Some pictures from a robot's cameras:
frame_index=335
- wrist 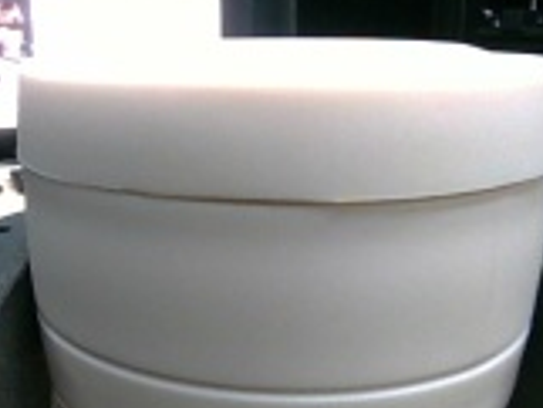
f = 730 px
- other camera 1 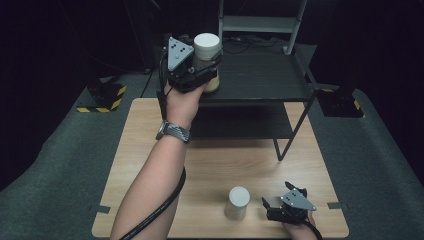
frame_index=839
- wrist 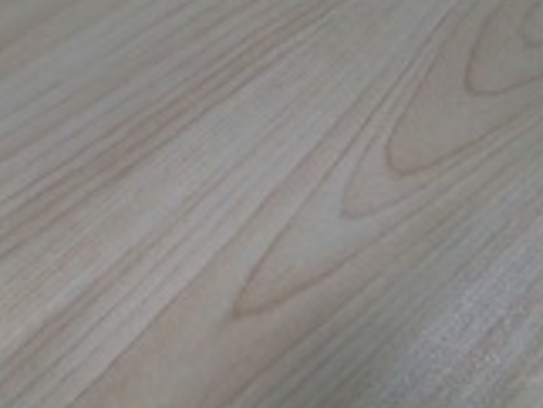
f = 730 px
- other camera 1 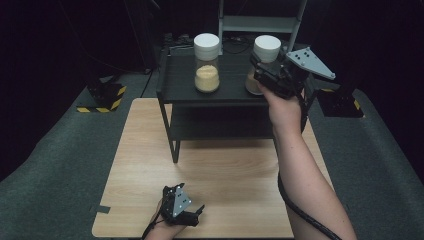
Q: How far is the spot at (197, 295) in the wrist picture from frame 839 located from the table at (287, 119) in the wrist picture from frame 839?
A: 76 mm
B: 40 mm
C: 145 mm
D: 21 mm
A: A
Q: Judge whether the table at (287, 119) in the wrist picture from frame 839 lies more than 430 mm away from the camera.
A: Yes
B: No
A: B
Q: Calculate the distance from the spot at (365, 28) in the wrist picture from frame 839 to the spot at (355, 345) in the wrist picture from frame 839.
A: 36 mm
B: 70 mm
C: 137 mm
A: C
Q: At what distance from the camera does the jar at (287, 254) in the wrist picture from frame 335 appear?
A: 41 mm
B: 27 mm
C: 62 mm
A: C
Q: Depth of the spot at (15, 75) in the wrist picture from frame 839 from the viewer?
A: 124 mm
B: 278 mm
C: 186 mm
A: B
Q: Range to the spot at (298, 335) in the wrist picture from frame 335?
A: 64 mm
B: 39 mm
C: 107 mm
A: A
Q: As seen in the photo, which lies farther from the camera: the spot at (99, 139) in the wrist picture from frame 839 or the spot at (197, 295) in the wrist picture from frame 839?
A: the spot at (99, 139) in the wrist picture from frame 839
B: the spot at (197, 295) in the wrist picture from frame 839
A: A
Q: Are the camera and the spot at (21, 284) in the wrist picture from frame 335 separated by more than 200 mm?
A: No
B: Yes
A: A
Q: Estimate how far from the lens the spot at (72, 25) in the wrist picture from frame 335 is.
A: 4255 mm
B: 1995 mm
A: B
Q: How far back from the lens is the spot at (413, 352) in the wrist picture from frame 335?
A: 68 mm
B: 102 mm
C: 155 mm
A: A
